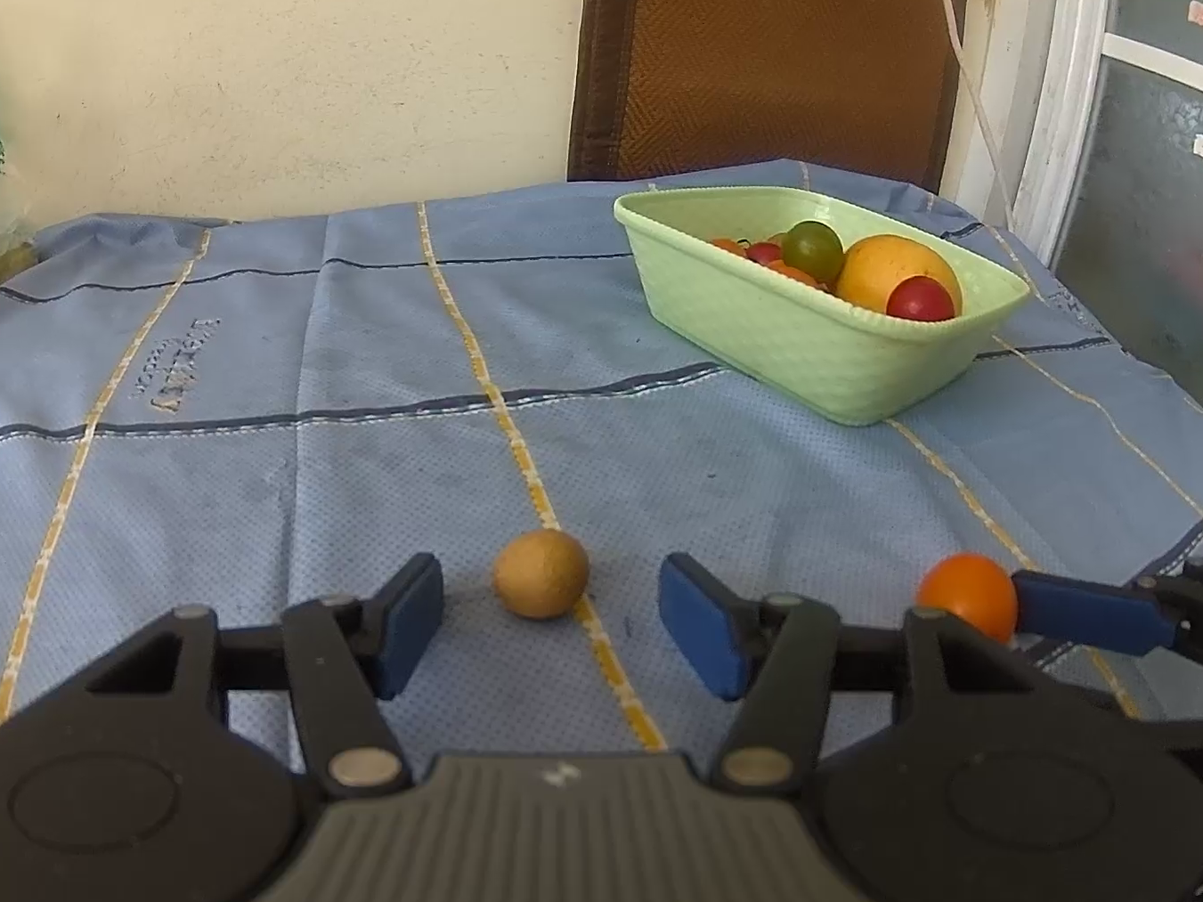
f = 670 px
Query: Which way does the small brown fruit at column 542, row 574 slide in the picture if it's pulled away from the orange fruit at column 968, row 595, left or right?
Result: Left.
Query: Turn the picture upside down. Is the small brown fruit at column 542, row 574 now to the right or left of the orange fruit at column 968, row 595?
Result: Right.
